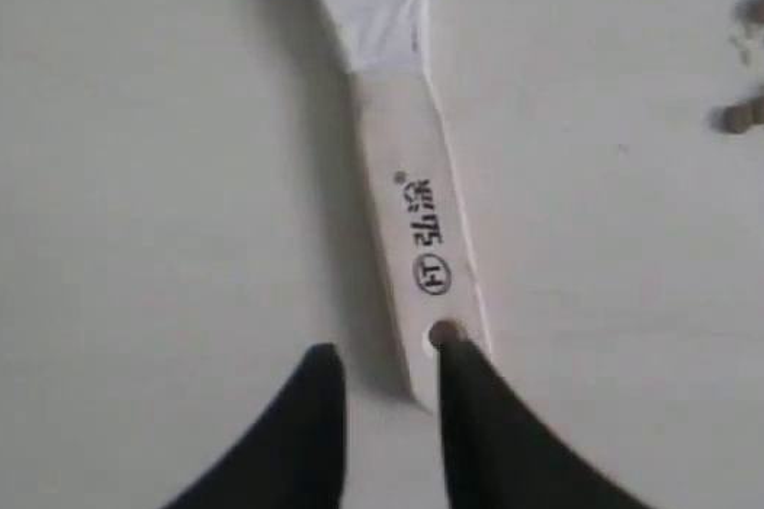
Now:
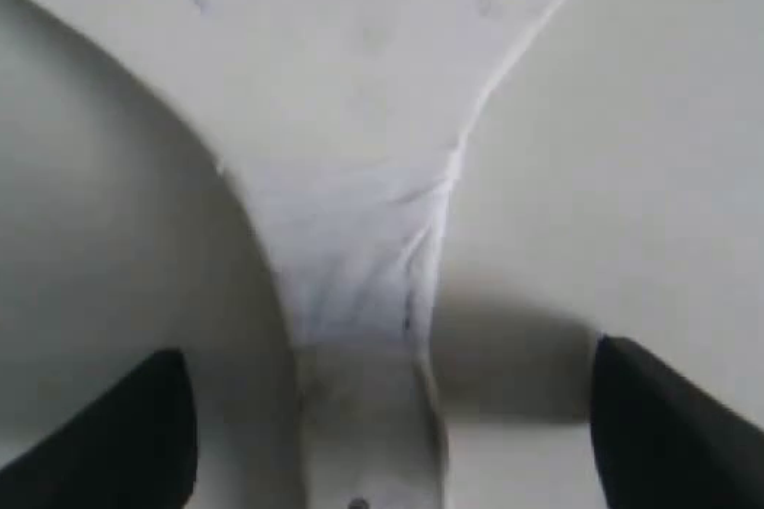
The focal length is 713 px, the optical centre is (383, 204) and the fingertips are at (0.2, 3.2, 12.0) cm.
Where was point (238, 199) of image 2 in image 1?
out of view
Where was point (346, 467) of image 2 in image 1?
[389, 149]
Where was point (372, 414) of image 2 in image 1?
[400, 112]
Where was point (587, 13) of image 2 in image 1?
out of view
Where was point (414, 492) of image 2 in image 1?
[432, 161]
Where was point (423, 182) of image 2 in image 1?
out of view
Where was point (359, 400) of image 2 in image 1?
[391, 103]
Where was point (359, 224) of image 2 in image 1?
out of view
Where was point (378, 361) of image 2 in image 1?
[400, 75]
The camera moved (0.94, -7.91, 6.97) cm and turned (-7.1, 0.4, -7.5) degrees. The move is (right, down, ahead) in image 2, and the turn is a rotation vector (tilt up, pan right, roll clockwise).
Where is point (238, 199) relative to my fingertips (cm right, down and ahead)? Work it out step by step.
Match in image 1: out of view, so can't triangulate
Estimated depth ~ 10.2 cm
Right of the camera = (x - centre x) * depth / focal length = (238 - 383) * 10.2 / 713 = -2.1 cm
Down from the camera = (y - centre y) * depth / focal length = (199 - 204) * 10.2 / 713 = -0.1 cm
From the fingertips = (right, down, depth) - fingertips = (-2.1, -0.1, 10.2) - (0.2, 3.2, 12.0) = (-2.3, -3.3, -1.8) cm
Would the fingertips close on that exact spot? no
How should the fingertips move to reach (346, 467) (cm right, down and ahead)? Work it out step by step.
Match in image 1: (389, 149)
Lens distortion: small
With the camera's turn undone = (389, 149) rotated by (7.1, -0.4, 7.5) degrees = (397, 60)
Parallax in y = 60 - 467 = -407 px
Pixels from centre = 60 - 204 = -144 px
Depth = (focal length * move down - pixels from centre * move ahead) / parallax = (713 * (-7.91) - (-144) * 6.97) / (-407) = (-5639.83 - (-1003.68)) / (-407) = -4636.15 / (-407) = 11.4 cm
Right of the camera = (x - centre x) * depth / focal length = (346 - 383) * 11.4 / 713 = -0.6 cm
Down from the camera = (y - centre y) * depth / focal length = (467 - 204) * 11.4 / 713 = 4.2 cm
From the fingertips = (right, down, depth) - fingertips = (-0.6, 4.2, 11.4) - (0.2, 3.2, 12.0) = (-0.8, 1.0, -0.6) cm
Would the fingertips close on that exact spot? yes
